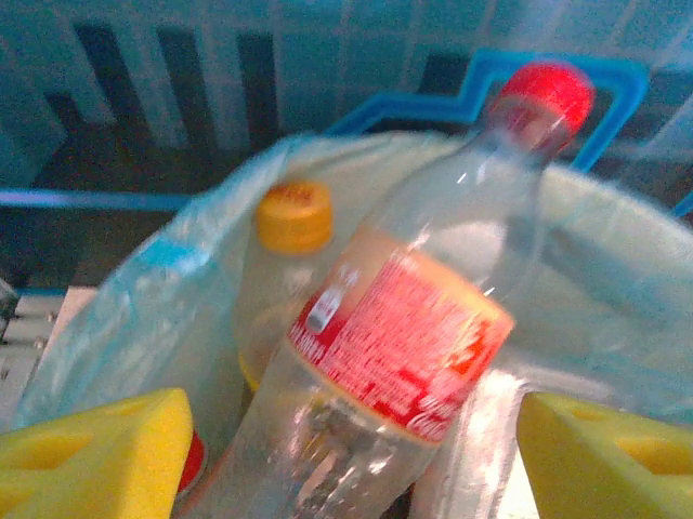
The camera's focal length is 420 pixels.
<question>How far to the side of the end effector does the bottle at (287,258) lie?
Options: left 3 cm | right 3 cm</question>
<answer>left 3 cm</answer>
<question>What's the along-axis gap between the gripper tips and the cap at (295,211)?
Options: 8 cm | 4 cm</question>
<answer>8 cm</answer>
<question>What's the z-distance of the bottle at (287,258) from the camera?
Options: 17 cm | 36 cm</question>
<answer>17 cm</answer>
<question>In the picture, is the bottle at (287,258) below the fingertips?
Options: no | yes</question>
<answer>no</answer>
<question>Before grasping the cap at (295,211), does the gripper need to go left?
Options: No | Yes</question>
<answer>Yes</answer>
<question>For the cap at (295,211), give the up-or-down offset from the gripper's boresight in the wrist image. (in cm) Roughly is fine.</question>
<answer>up 2 cm</answer>
